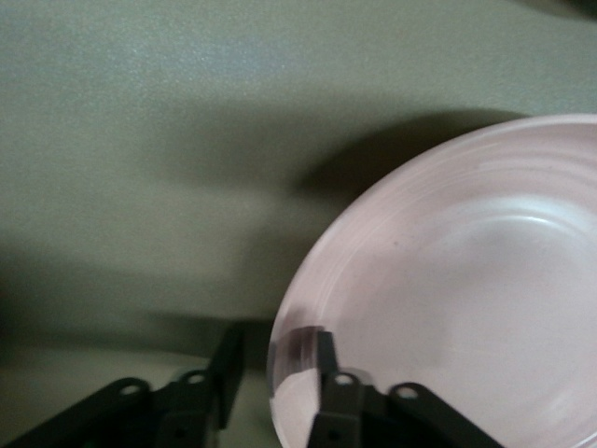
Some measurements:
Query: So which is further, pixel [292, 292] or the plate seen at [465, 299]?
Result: The plate seen at [465, 299]
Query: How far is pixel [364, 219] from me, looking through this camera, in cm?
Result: 13.6 cm
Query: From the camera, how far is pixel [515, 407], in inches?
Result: 7.0 in
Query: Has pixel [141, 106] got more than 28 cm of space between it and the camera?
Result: No
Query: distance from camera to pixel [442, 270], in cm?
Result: 15.3 cm
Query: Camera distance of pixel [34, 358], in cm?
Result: 16.0 cm
